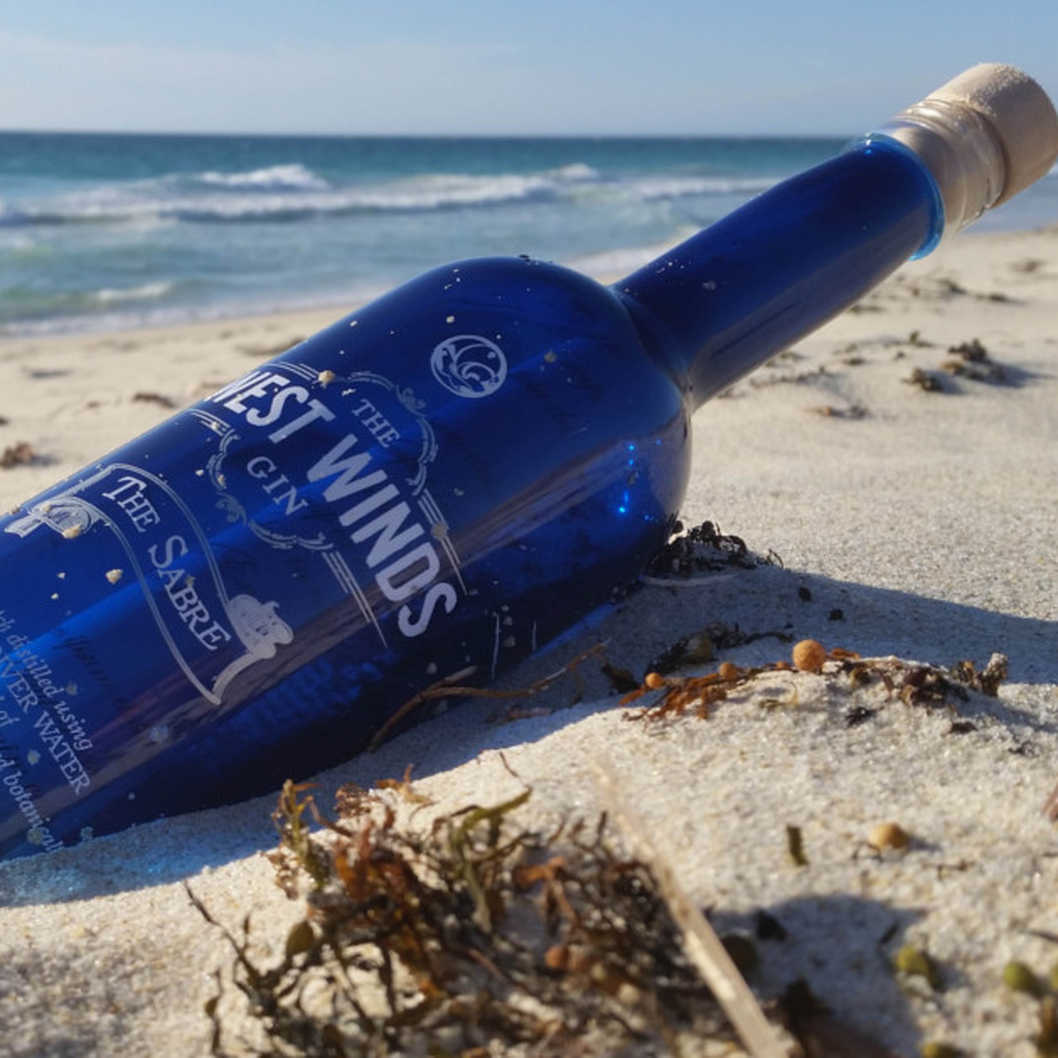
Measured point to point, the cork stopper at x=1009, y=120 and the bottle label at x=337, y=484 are 15 cm apart.
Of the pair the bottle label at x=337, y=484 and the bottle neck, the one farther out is the bottle neck.
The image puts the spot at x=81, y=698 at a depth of 26 cm.
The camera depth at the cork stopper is 31 cm.
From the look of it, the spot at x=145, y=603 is 26 cm from the camera.
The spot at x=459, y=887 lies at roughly 21 cm from the camera.
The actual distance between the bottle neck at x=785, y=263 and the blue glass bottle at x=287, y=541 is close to 11 cm.
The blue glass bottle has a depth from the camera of 26 cm.
